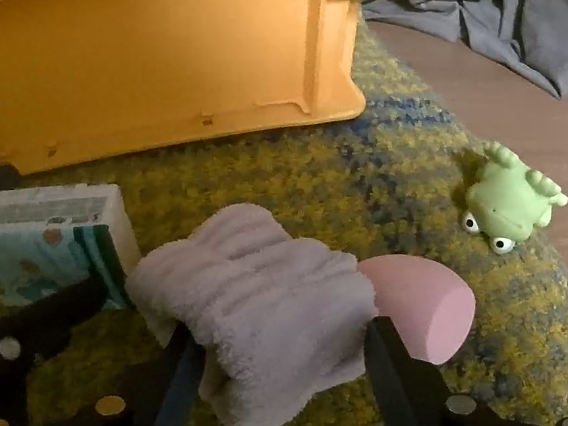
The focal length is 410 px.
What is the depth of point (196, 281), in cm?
11.2
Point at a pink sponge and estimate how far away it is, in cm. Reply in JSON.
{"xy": [423, 306], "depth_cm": 13.0}
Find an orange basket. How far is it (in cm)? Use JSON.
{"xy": [120, 56], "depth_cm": 18.2}
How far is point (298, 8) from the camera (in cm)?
18.9
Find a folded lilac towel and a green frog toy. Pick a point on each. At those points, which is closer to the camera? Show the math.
Folded lilac towel: pixel (265, 313), depth ≈ 10.5 cm
Green frog toy: pixel (509, 204), depth ≈ 17.4 cm
Depths: 10.5 < 17.4
Closer to the camera: folded lilac towel
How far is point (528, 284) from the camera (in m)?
0.171
